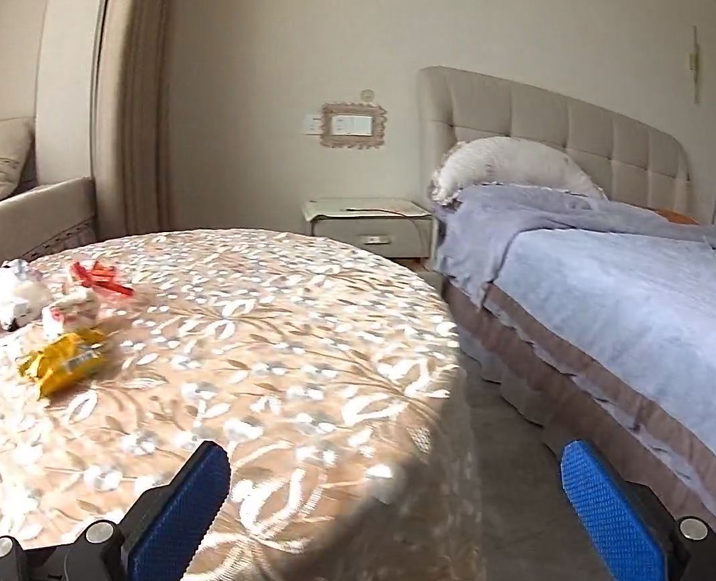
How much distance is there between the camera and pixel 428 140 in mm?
1604

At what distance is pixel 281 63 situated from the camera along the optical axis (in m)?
1.49

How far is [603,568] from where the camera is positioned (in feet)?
1.83

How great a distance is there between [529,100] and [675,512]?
176.6 centimetres

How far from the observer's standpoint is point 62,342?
274 mm

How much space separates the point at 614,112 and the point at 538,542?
215.3cm

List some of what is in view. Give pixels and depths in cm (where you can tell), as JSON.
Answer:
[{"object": "red wrapper", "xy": [99, 279], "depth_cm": 37.8}, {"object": "nightstand", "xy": [370, 221], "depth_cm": 143.8}, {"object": "round lace-covered table", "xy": [263, 375]}, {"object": "yellow wrapper", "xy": [63, 361], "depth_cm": 26.1}]

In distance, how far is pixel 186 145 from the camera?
1.50 m

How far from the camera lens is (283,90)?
5.020 feet

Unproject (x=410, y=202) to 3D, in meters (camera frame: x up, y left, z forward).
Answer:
(0.393, -0.227, 1.788)

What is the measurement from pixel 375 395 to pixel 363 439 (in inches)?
1.84

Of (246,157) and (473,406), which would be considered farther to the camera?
(246,157)

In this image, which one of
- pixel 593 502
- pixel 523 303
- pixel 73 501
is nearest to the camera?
pixel 593 502

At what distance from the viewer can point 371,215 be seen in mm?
1434

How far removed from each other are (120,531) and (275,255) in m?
0.54

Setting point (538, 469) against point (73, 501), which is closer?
point (73, 501)

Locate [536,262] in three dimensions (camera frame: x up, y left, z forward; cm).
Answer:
(7.8, -44.7, 96.9)

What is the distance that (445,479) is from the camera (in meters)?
0.23
